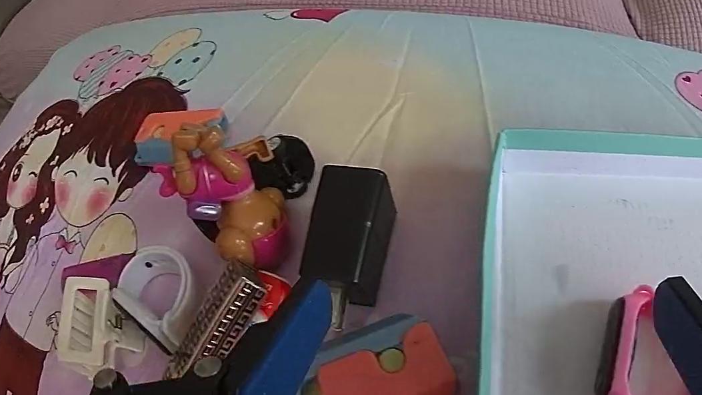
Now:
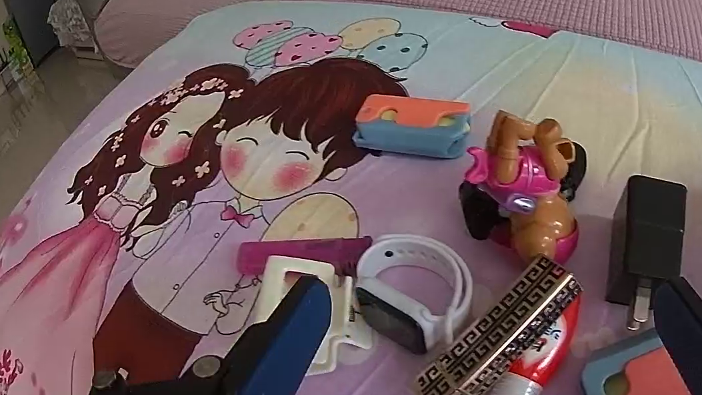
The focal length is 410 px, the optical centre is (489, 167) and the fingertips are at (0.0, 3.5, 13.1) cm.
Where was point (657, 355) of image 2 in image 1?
[352, 361]
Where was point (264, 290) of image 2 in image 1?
[63, 309]
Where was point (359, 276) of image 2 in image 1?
[117, 288]
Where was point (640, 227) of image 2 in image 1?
[317, 224]
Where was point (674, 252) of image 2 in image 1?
[354, 249]
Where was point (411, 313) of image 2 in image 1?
[141, 319]
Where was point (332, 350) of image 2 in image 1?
[109, 354]
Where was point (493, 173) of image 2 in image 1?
[175, 186]
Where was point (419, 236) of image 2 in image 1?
[165, 247]
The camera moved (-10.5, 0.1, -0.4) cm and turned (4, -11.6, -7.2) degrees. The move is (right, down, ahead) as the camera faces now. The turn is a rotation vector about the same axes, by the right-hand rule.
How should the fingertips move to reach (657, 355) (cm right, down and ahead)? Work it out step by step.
Same point in image 1: (352, 361)
Lens distortion: too large to triangulate
Estimated depth ≈ 14.8 cm
Right of the camera ≈ 7.0 cm
Down from the camera ≈ 7.9 cm
Offset = (right, down, depth) - fingertips = (7.0, 7.9, 14.8) - (0.0, 3.5, 13.1) = (7.0, 4.4, 1.7) cm
If I closed now, would that point be between the fingertips? no
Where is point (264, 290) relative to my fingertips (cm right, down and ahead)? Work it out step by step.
Same point in image 1: (63, 309)
Lens distortion: too large to triangulate
Estimated depth ≈ 15.7 cm
Right of the camera ≈ -10.0 cm
Down from the camera ≈ 5.5 cm
Offset = (right, down, depth) - fingertips = (-10.0, 5.5, 15.7) - (0.0, 3.5, 13.1) = (-10.0, 2.0, 2.6) cm
If I closed now, would that point be between the fingertips? no
